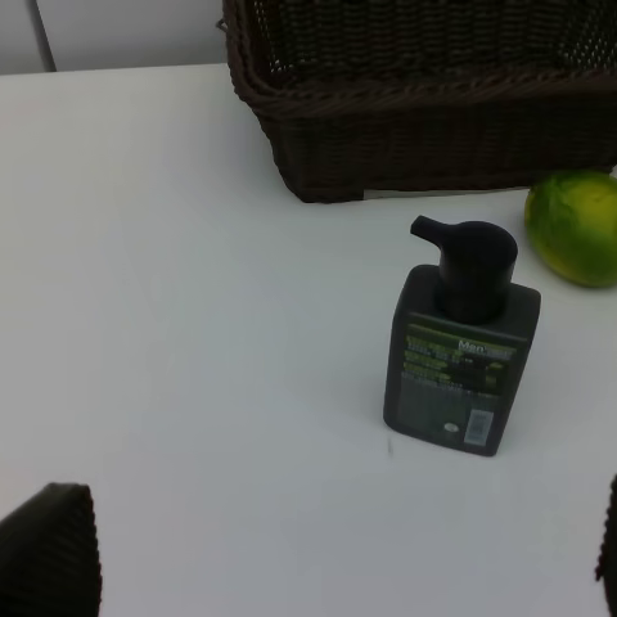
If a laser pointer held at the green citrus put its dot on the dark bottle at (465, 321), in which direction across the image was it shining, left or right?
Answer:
left
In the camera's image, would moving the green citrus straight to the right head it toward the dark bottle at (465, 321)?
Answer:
no
